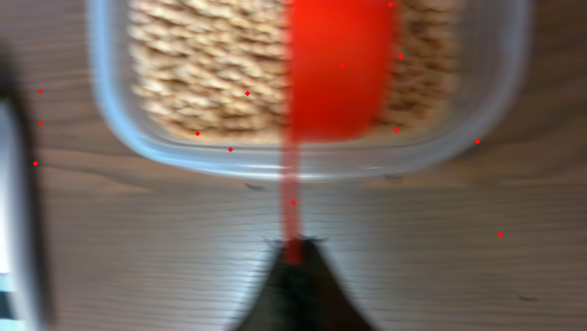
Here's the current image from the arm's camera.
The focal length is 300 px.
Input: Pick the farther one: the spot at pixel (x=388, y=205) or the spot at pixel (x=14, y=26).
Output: The spot at pixel (x=14, y=26)
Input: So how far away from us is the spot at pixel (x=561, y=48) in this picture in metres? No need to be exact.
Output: 0.15 meters
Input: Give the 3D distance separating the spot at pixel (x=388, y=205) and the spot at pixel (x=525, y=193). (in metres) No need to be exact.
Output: 0.07 meters
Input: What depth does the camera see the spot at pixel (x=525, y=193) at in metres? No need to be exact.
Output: 0.16 meters
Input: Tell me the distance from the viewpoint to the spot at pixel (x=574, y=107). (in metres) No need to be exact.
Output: 0.15 meters
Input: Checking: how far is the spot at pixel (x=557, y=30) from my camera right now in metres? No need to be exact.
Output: 0.15 meters
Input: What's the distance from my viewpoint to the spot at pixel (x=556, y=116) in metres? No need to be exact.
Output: 0.16 meters
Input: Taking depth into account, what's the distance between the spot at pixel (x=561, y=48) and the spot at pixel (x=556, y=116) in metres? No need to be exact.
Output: 0.03 meters
